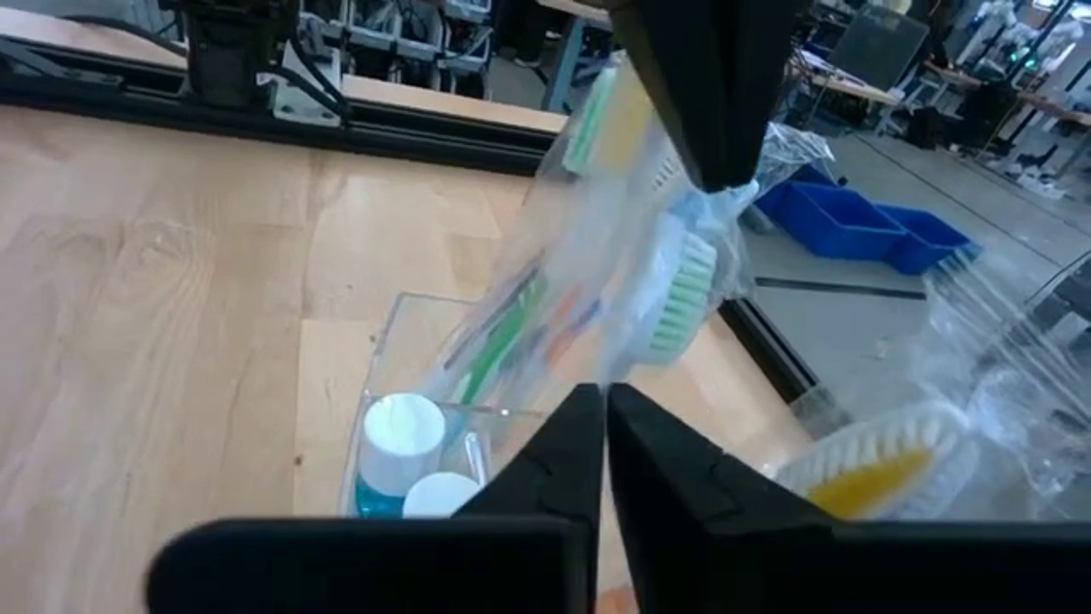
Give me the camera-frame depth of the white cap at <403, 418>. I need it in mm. Approximately 153 mm
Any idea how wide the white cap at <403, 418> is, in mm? Approximately 20 mm
